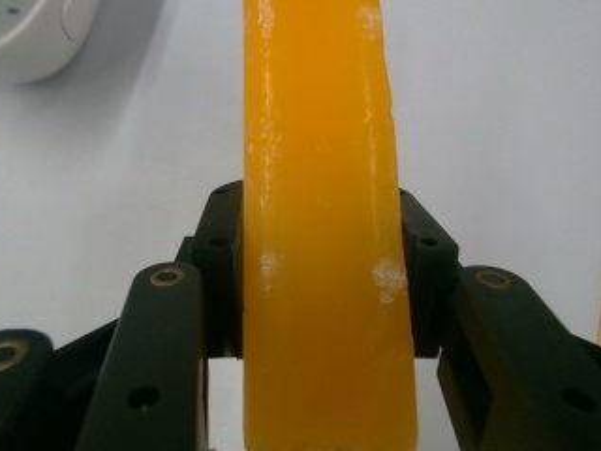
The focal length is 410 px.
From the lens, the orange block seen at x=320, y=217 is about 0.086m away.
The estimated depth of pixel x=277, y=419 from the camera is 0.077m.
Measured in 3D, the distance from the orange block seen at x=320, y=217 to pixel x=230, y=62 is 0.147m.
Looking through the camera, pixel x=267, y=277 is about 0.083m away.
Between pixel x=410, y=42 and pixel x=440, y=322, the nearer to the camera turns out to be pixel x=440, y=322.
